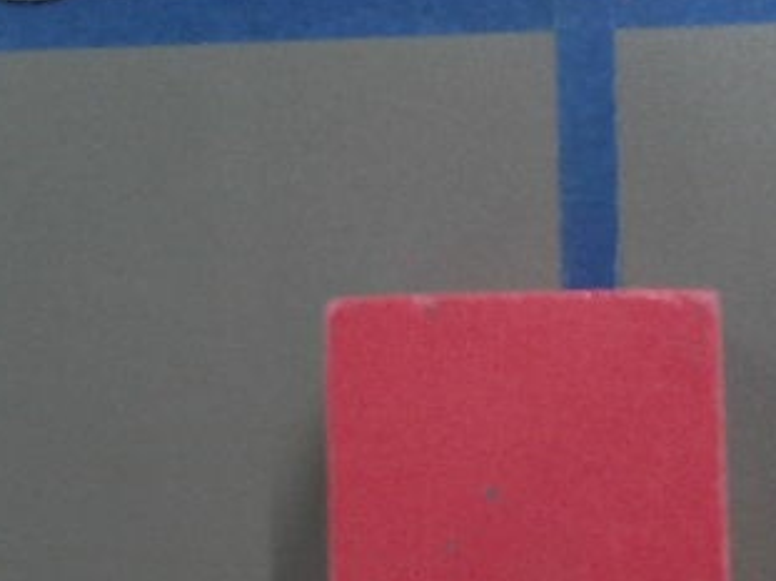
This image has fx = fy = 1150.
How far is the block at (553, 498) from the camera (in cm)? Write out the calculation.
True size: about 5.0 cm
Endpoints: (329, 503), (723, 495)
Size in pixels = sqrt((723 - 329)^2 + (503 - 495)^2) = 394 px
Distance from the camera = focal length * true size / size in pixels = 1150 * 5.0 / 394 = 14.6 cm
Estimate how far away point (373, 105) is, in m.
0.20
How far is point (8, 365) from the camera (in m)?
0.20
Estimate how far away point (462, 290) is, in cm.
19.6
